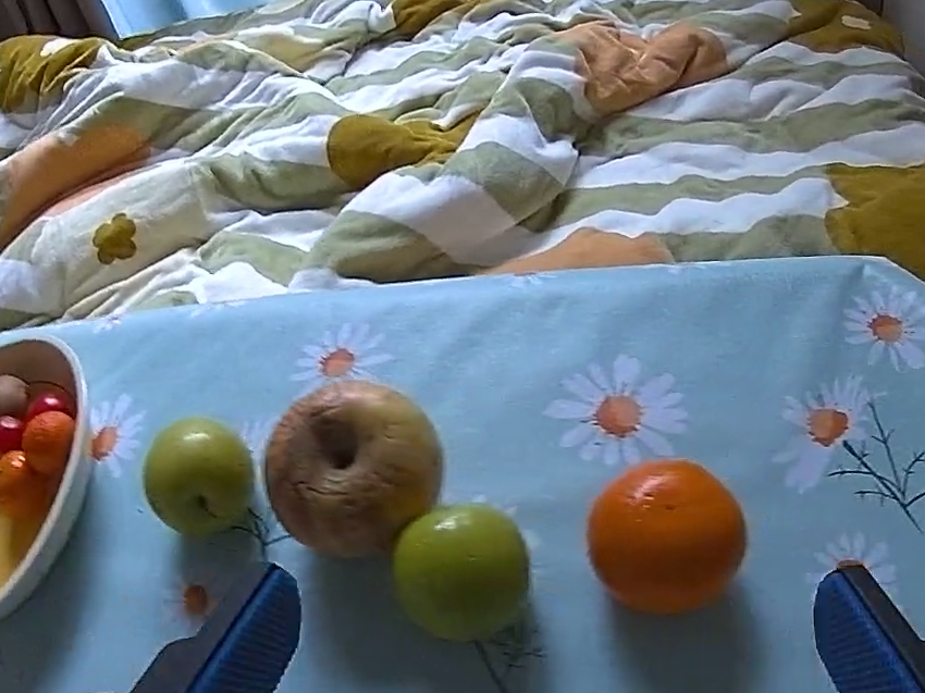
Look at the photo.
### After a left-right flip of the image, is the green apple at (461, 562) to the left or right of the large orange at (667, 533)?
right

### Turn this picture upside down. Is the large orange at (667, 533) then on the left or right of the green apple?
left

